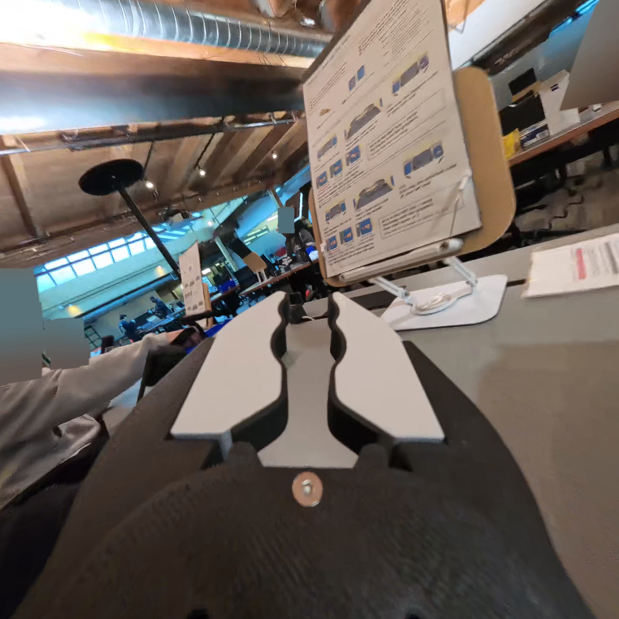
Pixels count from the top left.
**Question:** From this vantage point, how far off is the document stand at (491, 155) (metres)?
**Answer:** 0.317

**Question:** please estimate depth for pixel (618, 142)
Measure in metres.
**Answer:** 1.138

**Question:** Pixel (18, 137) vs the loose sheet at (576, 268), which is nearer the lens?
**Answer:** loose sheet at (576, 268)

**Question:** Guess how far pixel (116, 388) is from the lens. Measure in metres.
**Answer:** 0.759

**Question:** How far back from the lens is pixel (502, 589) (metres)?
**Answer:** 0.040

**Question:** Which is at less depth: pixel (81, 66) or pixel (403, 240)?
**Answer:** pixel (403, 240)

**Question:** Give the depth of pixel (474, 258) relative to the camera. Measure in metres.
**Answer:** 2.224

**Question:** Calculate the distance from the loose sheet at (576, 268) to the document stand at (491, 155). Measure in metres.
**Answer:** 0.242

